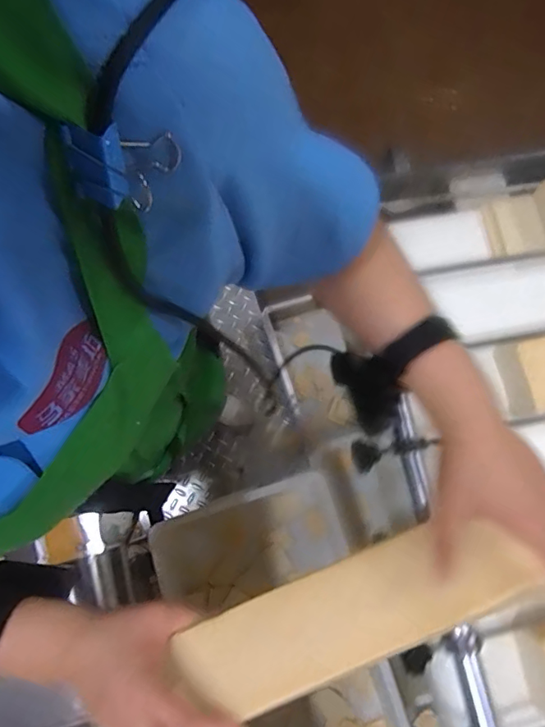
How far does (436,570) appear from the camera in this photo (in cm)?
38.9

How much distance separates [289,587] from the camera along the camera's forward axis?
427mm

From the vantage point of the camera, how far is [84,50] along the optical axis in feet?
0.478

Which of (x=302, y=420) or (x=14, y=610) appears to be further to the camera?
(x=302, y=420)

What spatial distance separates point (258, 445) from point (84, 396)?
1.165 metres

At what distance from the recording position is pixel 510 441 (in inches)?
14.67

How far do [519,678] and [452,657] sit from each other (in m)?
0.093

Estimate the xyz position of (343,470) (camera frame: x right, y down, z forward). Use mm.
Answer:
(187, 282, 1318)

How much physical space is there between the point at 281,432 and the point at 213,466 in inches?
8.23

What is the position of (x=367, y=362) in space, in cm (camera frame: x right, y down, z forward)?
(8.0, -0.1, 42.4)

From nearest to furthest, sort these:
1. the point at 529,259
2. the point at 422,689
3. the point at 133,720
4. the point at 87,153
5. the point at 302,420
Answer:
the point at 87,153
the point at 133,720
the point at 529,259
the point at 422,689
the point at 302,420

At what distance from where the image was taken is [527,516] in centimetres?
37.0

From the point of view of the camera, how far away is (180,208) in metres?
0.192

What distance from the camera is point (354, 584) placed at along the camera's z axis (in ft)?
1.353

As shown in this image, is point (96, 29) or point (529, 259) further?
point (529, 259)

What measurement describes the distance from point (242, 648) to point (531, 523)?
0.247 metres

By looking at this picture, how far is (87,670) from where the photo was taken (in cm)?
37.6

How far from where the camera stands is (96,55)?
0.486 ft

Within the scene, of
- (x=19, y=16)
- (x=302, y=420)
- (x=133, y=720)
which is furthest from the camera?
(x=302, y=420)

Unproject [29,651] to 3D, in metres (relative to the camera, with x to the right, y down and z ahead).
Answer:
(-0.187, 0.221, 0.383)

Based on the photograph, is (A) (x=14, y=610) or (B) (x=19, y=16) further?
(A) (x=14, y=610)

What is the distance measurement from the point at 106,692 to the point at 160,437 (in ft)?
0.698

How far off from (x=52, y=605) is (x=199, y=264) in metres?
0.331
